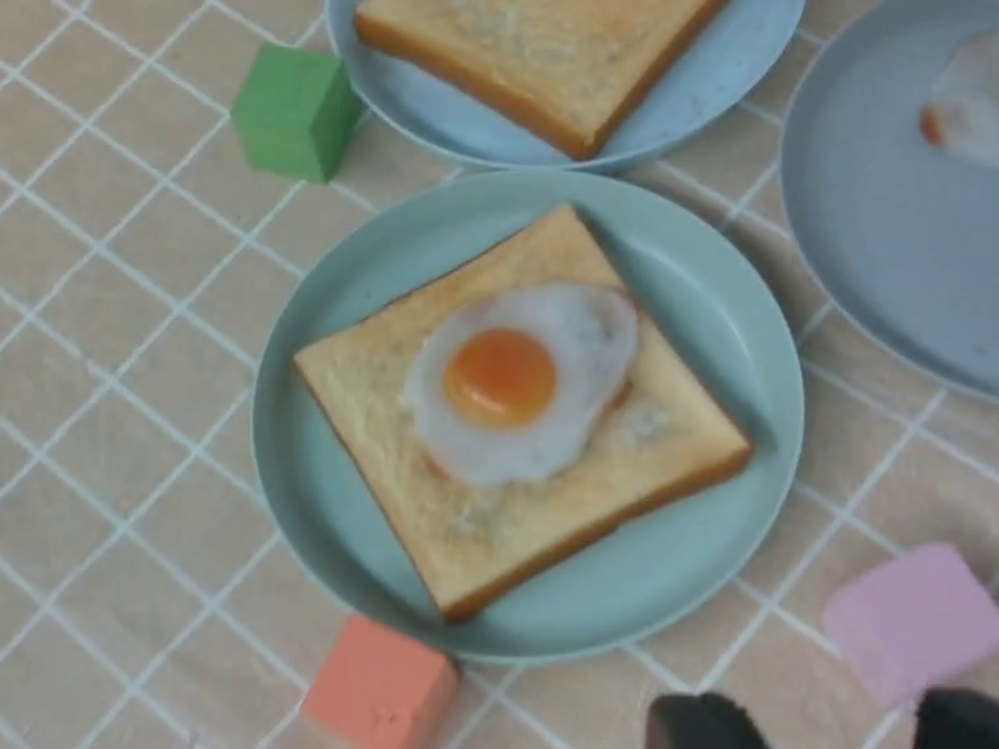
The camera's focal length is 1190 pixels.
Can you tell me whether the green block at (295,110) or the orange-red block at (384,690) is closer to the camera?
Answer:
The orange-red block.
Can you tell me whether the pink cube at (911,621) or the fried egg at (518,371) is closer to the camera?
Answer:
The pink cube.
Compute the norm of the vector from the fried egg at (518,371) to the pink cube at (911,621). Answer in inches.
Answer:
About 5.6 inches.
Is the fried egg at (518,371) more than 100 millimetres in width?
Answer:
No.
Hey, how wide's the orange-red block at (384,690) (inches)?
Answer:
About 1.6 inches.
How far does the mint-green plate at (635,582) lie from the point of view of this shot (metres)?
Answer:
About 0.395 metres.
